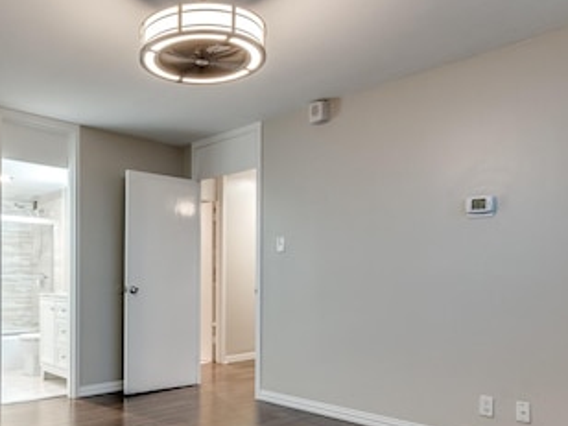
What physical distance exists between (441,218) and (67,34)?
8.21ft

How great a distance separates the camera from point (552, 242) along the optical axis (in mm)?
3197

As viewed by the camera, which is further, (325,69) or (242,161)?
(242,161)

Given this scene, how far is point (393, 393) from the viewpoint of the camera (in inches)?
144

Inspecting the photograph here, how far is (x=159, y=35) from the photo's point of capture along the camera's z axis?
2.26 meters

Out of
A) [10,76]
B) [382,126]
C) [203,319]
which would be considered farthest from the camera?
[203,319]

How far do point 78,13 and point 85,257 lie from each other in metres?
2.32

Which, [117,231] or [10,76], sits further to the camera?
[117,231]

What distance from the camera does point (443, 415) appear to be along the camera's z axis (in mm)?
3445

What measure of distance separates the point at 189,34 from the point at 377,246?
2157 mm

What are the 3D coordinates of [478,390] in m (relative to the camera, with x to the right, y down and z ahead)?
(1.14, 1.08, 3.34)

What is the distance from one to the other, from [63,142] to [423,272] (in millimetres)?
3181

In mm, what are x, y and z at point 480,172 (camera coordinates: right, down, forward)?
(1123, -212, 3500)

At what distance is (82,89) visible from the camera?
3.63 meters

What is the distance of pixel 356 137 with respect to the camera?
4.07 metres

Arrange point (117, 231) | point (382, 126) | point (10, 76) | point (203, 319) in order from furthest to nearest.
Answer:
point (203, 319), point (117, 231), point (382, 126), point (10, 76)

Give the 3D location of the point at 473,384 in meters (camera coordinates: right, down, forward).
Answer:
(1.11, 1.06, 3.37)

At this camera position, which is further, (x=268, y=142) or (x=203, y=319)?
(x=203, y=319)

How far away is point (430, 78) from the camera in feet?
12.3

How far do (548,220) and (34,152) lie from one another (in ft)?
12.4

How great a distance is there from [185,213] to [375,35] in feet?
8.35

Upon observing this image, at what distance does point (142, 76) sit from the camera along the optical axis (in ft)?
11.4

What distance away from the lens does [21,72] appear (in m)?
3.28
